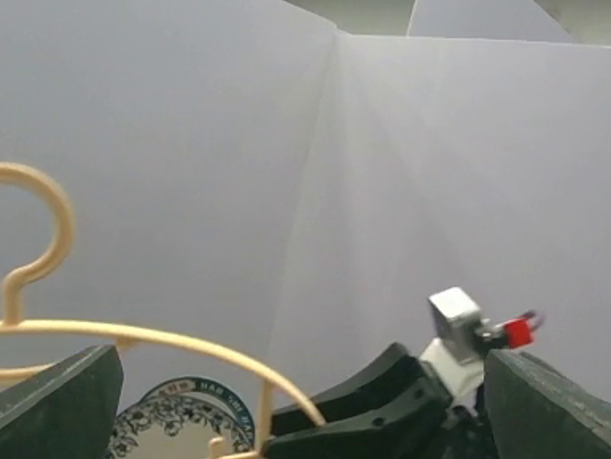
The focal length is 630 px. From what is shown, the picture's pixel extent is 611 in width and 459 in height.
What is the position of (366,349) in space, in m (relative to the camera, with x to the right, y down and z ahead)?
(0.104, 0.204, 1.044)

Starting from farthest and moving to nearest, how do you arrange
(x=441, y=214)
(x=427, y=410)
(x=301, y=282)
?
(x=301, y=282), (x=441, y=214), (x=427, y=410)

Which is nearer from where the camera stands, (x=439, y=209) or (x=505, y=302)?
(x=505, y=302)

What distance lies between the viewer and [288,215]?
115.9cm

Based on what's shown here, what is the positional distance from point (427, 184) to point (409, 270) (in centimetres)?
13.7

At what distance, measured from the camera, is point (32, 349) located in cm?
85.6

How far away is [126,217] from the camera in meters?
0.918

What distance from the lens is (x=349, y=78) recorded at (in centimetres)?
109.4

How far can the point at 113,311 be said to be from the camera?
938 millimetres

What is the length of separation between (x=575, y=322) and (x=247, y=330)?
576 millimetres

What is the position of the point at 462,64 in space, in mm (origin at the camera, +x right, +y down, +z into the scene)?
(233, -243, 949)

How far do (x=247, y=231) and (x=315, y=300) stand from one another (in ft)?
0.572

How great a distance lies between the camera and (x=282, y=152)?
1.111m

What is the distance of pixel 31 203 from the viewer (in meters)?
0.811

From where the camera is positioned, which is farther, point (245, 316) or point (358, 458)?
point (245, 316)

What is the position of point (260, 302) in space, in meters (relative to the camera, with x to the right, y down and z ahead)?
(-0.084, 0.135, 1.154)

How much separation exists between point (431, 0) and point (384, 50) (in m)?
0.375

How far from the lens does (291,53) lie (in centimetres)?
107.9

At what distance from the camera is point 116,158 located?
88.9 centimetres

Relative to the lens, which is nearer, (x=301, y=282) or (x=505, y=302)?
(x=505, y=302)

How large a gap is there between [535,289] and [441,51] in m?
0.386

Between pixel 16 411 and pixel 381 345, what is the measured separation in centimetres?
95.9

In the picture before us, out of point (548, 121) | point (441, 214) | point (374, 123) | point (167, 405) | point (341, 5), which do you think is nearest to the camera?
point (167, 405)
